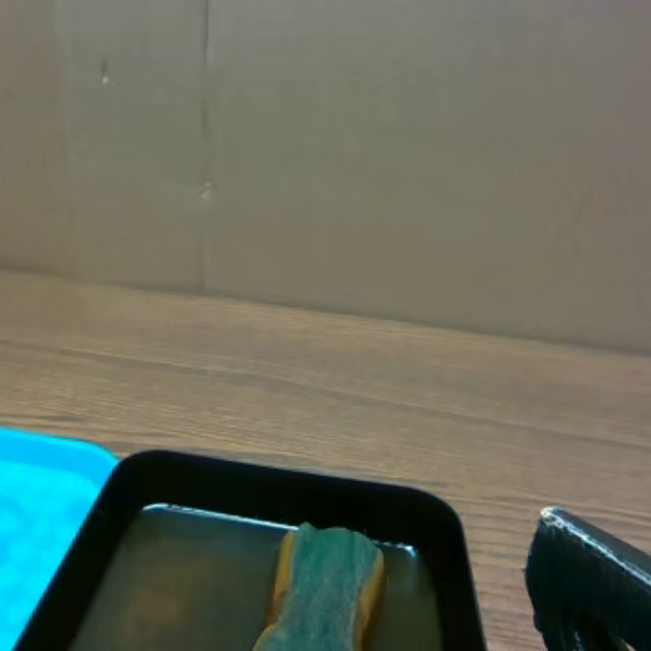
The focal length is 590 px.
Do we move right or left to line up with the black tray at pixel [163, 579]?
left

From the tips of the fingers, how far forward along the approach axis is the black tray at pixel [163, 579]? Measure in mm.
149 mm

